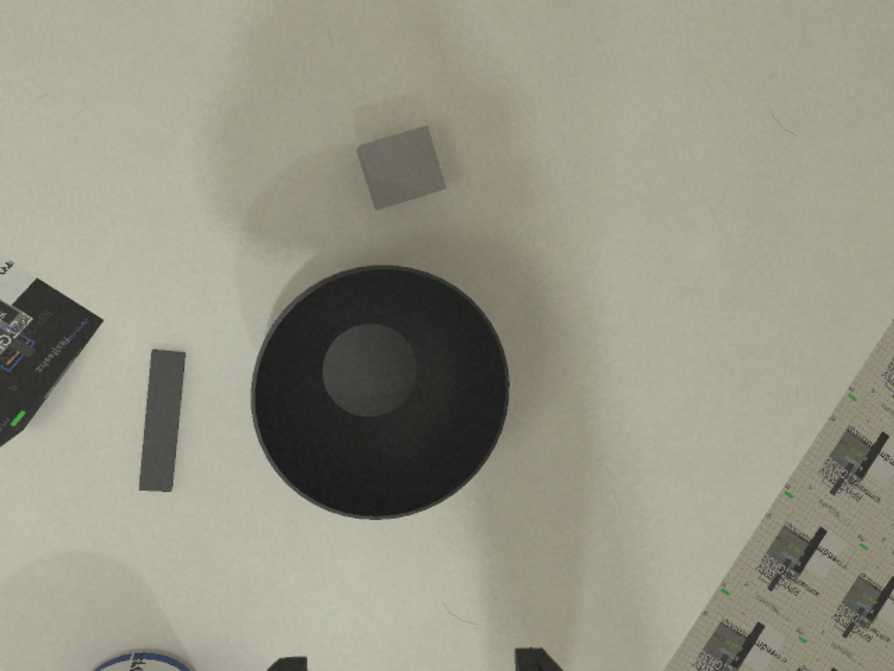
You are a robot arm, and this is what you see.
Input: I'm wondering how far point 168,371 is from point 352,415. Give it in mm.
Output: Approx. 106 mm.
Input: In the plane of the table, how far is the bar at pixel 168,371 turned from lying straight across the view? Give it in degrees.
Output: Approx. 82°.
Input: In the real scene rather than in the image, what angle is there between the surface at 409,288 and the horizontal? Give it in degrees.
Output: Approx. 59°.
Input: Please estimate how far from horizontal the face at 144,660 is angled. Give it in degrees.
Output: Approx. 90°.
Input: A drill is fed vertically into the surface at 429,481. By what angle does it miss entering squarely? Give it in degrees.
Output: Approx. 79°.
